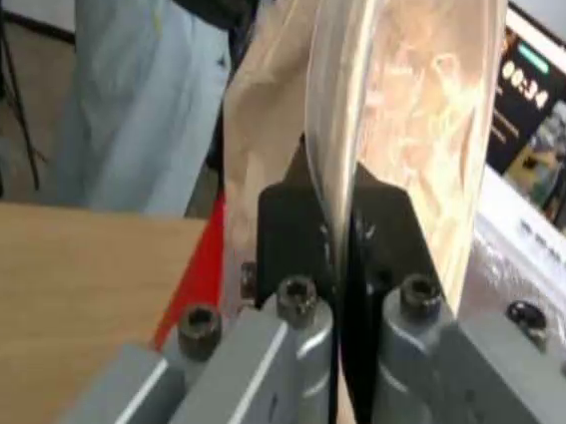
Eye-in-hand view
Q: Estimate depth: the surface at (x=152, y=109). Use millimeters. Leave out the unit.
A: 919
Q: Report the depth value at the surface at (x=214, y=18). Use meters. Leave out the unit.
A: 0.892
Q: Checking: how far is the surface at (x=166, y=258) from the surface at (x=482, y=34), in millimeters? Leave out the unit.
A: 526
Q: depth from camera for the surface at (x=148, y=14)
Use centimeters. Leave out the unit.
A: 84.4
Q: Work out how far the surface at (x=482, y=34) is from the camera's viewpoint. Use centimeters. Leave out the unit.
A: 18.4
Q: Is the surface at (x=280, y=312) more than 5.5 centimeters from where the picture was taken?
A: yes
